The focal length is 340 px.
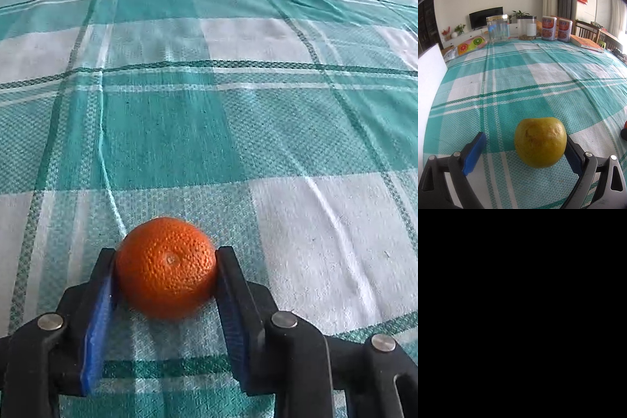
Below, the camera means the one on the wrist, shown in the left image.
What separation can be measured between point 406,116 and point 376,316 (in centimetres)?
14.2

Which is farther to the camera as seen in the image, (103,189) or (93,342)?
(103,189)

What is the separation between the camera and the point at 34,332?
6.9cm

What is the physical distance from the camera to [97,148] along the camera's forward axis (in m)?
0.160

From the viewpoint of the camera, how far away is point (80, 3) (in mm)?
267

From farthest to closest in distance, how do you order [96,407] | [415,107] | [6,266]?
[415,107] > [6,266] > [96,407]

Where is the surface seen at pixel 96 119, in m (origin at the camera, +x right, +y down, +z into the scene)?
(-0.061, -0.048, 0.170)

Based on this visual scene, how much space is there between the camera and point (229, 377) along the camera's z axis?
10.5cm

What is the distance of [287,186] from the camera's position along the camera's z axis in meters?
0.153

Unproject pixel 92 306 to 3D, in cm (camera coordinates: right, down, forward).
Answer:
(-3.0, 2.6, 8.2)

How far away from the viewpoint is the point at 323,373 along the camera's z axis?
0.207 ft

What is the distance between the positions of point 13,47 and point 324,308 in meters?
0.282

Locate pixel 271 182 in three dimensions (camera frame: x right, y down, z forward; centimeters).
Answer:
(2.9, -1.2, 15.4)

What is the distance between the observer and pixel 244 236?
0.453 ft

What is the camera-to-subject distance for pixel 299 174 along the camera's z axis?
0.158 m

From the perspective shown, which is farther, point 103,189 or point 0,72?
point 0,72

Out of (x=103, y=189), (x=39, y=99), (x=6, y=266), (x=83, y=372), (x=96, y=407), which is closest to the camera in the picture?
(x=83, y=372)

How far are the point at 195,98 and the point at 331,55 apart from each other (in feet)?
0.405

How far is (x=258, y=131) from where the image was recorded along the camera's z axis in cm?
17.5

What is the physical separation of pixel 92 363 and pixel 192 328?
0.050m

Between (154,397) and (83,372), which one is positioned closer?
(83,372)

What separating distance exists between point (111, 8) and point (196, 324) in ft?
0.913

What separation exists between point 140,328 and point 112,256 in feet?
0.092
